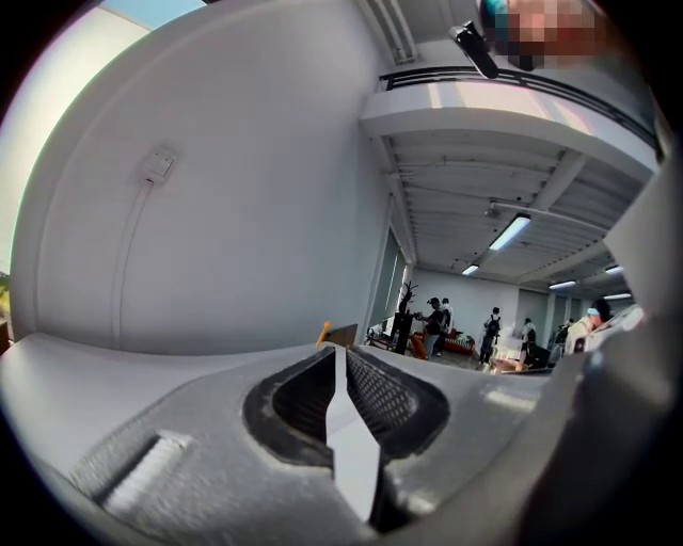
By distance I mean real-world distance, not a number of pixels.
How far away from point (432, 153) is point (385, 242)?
1152mm

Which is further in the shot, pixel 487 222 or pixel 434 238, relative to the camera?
pixel 434 238

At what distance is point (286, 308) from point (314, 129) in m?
0.969

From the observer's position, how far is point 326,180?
867 millimetres

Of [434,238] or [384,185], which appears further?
[434,238]

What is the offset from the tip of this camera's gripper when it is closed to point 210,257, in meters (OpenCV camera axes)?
(-0.446, -0.099, 0.341)

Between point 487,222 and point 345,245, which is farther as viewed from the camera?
point 487,222

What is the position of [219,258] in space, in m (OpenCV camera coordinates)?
(-0.422, -0.043, 0.477)

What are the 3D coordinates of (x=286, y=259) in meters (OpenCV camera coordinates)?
(-0.261, -0.054, 0.736)

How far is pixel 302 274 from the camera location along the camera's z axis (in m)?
0.845

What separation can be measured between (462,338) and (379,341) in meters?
4.112

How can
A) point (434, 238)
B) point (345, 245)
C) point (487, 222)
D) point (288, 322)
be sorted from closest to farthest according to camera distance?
point (288, 322) < point (345, 245) < point (487, 222) < point (434, 238)

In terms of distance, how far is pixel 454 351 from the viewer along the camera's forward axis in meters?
4.366

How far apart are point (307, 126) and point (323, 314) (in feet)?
3.718

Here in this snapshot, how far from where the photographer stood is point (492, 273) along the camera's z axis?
12.807 feet

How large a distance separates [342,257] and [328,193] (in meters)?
0.460

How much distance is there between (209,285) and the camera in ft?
1.503

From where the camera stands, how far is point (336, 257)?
1110 millimetres

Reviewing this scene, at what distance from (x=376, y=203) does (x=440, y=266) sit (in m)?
3.969

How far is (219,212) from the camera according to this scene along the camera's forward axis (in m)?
0.447

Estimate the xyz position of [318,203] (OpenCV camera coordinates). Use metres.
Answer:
(-0.130, -0.380, 0.855)

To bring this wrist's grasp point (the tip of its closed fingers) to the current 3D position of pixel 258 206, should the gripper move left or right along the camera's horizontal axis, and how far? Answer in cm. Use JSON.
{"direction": "left", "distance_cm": 33.4}

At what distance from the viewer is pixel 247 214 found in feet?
1.756

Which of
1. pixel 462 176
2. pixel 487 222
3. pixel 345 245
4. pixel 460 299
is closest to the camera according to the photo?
pixel 345 245

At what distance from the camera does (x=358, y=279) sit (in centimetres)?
148.5

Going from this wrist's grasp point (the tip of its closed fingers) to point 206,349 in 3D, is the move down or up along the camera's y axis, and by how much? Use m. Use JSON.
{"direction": "down", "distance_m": 0.233}

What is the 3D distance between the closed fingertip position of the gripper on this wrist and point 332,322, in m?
1.144
